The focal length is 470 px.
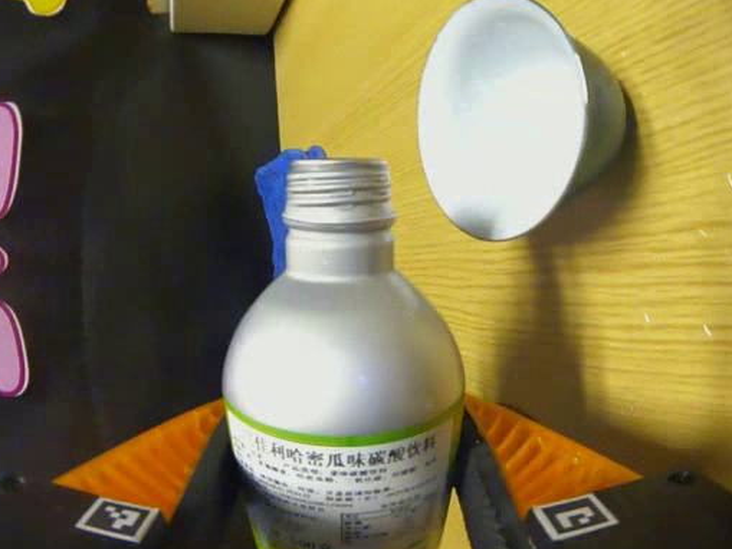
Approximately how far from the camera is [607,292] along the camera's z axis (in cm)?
15.9

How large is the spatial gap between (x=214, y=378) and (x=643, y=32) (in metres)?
0.482

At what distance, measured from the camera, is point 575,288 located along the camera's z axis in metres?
0.173

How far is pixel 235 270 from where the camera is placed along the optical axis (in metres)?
0.489

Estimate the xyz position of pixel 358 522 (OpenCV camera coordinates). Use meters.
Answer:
(-0.001, 0.069, 0.097)

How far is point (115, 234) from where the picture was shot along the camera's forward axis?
1.393 ft

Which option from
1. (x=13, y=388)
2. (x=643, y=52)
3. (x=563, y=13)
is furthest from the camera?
(x=13, y=388)

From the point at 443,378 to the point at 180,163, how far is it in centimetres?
45.0

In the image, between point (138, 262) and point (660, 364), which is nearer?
point (660, 364)

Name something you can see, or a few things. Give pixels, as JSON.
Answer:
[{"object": "teacup", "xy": [511, 115]}, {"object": "water bottle", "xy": [342, 414]}]

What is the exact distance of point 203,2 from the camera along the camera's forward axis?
0.417 m

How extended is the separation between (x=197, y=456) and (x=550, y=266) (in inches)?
6.03

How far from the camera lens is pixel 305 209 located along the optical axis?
9.9 centimetres

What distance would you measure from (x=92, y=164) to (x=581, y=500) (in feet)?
1.642

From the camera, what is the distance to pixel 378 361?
0.316 feet

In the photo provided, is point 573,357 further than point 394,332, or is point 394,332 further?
point 573,357

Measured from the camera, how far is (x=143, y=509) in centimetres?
7.7

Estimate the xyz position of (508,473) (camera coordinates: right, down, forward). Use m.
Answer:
(0.033, 0.056, 0.099)
